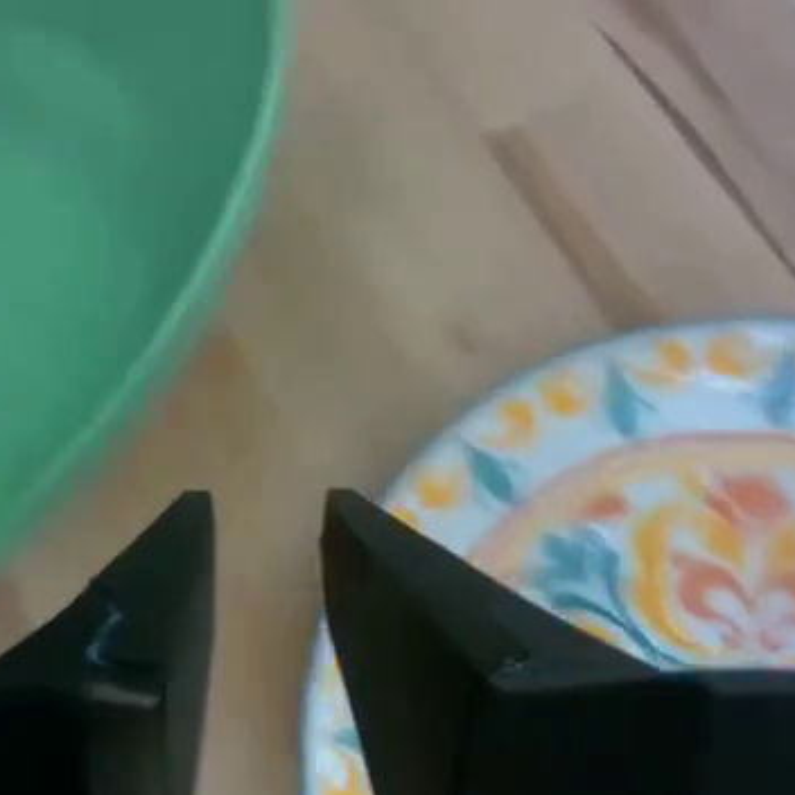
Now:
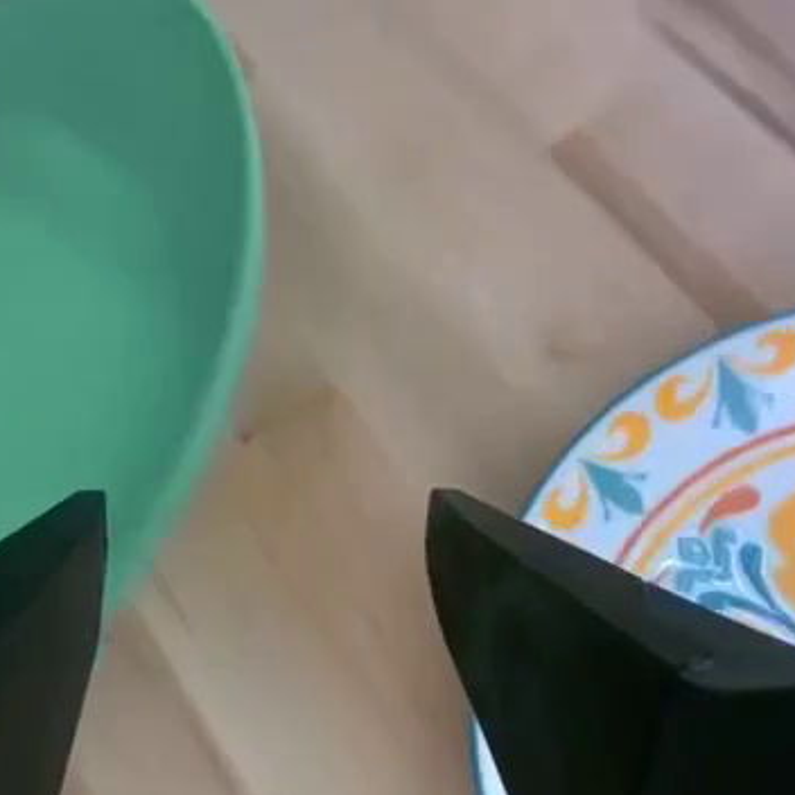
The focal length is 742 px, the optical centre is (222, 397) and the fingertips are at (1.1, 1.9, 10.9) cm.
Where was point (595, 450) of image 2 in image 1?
[477, 431]
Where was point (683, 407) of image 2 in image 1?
[568, 402]
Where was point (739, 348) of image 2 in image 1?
[632, 351]
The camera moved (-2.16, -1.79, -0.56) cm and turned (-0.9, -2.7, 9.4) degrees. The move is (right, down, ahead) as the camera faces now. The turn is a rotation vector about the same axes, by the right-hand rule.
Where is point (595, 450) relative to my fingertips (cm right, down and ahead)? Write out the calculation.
In image 1: (477, 431)
Lens distortion: small
Corrected for the turn = (477, 431) rotated by (0.9, 2.7, -9.4) degrees = (518, 374)
Shift in x = 518 - 595 = -77 px
Pixels from centre = 518 - 222 = 296 px
Depth = (focal length · move right - pixels from centre · move ahead) / shift = (742 · (-2.16) - 296 · (-0.56)) / (-77) = (-1602.72 - (-165.76)) / (-77) = -1436.96 / (-77) = 18.7 cm
Right of the camera = (x - centre x) · depth / focal length = (595 - 222) · 18.7 / 742 = 9.4 cm
Down from the camera = (y - centre y) · depth / focal length = (450 - 397) · 18.7 / 742 = 1.3 cm
Offset = (right, down, depth) - fingertips = (9.4, 1.3, 18.7) - (1.1, 1.9, 10.9) = (8.3, -0.6, 7.8) cm
Between the fingers? no
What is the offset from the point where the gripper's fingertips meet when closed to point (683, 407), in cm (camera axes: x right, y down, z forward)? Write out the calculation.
In image 1: (568, 402)
Lens distortion: small
Corrected for the turn = (568, 402) rotated by (0.9, 2.7, -9.4) degrees = (607, 330)
Shift in y = 330 - 407 = -77 px
Pixels from centre = 330 - 397 = -67 px
Depth = (focal length · move down - pixels from centre · move ahead) / shift = (742 · (-1.79) - (-67) · (-0.56)) / (-77) = (-1328.18 - 37.52) / (-77) = -1365.7 / (-77) = 17.7 cm
Right of the camera = (x - centre x) · depth / focal length = (683 - 222) · 17.7 / 742 = 11.0 cm
Down from the camera = (y - centre y) · depth / focal length = (407 - 397) · 17.7 / 742 = 0.2 cm
Offset = (right, down, depth) - fingertips = (11.0, 0.2, 17.7) - (1.1, 1.9, 10.9) = (9.9, -1.7, 6.8) cm
Between the fingers? no
